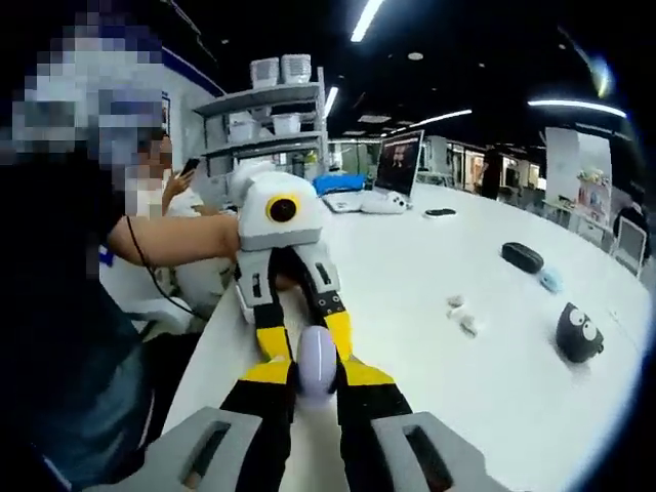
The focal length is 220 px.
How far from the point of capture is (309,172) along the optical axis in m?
2.007

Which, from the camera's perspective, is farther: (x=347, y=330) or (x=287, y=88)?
(x=287, y=88)

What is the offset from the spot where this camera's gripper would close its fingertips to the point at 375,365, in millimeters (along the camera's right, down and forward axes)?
(31, 27, 21)

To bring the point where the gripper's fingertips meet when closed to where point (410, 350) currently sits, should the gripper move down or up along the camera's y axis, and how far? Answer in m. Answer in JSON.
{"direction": "down", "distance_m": 0.020}

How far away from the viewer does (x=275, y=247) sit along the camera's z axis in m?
0.204

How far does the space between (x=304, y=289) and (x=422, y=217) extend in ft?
1.506

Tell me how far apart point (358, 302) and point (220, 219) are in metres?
0.208

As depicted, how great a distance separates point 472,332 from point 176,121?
247.6 centimetres

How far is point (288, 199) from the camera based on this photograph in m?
0.171

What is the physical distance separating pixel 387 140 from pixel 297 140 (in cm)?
159.3

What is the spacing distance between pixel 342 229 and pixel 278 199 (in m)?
0.315

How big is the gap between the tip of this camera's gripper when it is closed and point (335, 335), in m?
0.027

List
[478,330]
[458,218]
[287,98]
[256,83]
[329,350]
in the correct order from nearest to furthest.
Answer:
[329,350]
[478,330]
[458,218]
[256,83]
[287,98]

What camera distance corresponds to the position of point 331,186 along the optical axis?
1.106m

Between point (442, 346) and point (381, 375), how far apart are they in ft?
0.328

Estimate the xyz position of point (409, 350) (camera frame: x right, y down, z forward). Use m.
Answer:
(0.074, 0.076, 0.157)

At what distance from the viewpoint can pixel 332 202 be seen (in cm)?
70.2

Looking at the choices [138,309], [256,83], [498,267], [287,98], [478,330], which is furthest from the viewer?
[287,98]

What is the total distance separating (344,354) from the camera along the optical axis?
146 mm

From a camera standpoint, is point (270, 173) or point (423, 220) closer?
point (270, 173)

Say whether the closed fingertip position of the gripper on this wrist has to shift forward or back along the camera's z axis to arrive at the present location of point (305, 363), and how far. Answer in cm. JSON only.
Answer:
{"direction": "back", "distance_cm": 2.2}

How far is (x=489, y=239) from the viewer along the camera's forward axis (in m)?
0.362

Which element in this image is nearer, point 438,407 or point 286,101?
point 438,407

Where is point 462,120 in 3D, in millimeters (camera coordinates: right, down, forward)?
(3570, -3474, 3698)

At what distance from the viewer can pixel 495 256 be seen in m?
0.289

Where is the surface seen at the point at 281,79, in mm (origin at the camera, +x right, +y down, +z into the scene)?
(-412, -1901, 1676)

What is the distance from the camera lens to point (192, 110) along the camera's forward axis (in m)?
1.615
